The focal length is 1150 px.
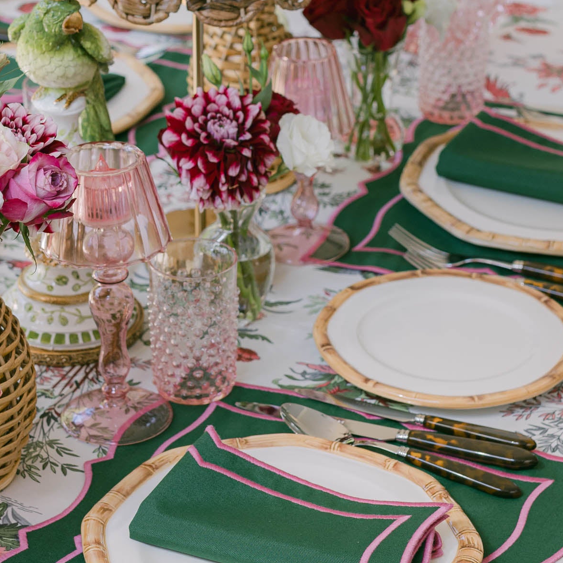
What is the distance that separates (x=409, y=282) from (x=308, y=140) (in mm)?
195

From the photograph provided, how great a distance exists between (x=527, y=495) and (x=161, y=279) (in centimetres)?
37

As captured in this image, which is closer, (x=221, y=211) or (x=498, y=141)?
(x=221, y=211)

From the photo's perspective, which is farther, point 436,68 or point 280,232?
point 436,68

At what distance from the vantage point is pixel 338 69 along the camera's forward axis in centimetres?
127

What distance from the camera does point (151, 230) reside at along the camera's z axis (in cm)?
97

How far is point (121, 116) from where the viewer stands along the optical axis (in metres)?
1.57

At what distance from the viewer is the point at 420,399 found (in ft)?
3.45

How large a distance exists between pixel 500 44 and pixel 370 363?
942mm

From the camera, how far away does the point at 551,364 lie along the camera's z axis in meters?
1.10

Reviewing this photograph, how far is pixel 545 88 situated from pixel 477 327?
0.69m

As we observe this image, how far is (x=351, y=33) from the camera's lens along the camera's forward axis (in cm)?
142

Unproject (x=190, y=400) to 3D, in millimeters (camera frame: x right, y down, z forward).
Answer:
(-84, 111, 1071)

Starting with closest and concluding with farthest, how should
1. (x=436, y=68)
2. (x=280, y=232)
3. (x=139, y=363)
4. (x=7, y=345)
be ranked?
(x=7, y=345) < (x=139, y=363) < (x=280, y=232) < (x=436, y=68)

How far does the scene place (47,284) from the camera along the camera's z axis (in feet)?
3.76

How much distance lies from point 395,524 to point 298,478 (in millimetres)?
99

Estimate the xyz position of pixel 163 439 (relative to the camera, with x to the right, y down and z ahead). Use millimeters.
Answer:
(-104, 140, 1019)

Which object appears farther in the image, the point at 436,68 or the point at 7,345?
the point at 436,68

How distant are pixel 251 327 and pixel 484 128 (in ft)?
1.52

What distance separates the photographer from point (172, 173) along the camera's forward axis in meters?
1.48

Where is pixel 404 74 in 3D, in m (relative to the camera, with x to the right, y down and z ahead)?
(0.19, -0.32, 1.78)

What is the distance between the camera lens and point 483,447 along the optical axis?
3.27 feet

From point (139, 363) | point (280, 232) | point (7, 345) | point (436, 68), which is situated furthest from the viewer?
point (436, 68)
